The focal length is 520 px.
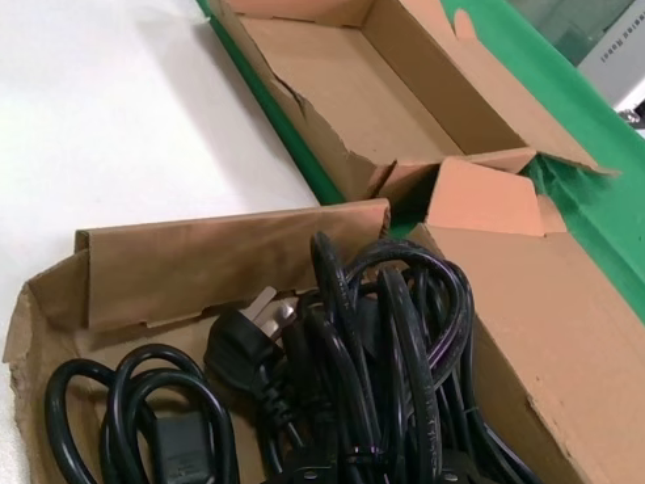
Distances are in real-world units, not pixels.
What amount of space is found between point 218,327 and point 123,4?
310 millimetres

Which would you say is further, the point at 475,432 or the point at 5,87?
the point at 5,87

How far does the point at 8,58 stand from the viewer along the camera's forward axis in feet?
1.10

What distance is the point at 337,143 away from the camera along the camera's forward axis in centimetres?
33.1

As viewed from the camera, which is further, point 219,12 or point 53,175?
point 219,12

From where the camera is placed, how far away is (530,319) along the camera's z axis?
0.34 metres

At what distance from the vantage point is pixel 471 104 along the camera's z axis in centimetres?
47.2

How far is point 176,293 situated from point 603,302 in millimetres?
346

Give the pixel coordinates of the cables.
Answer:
(375, 322)

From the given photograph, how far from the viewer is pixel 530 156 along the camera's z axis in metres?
0.43

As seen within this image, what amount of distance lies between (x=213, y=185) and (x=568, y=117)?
52.4 centimetres

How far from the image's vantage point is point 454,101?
484 mm

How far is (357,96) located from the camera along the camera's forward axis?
466 millimetres

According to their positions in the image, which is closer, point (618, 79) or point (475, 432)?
point (475, 432)

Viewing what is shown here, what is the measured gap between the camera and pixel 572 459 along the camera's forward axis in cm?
26.1

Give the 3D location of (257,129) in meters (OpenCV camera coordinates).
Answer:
(-0.048, -0.084, 0.388)

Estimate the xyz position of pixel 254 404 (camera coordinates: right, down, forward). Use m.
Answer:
(-0.031, 0.075, 0.236)

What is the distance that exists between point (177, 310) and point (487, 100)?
1.128 feet
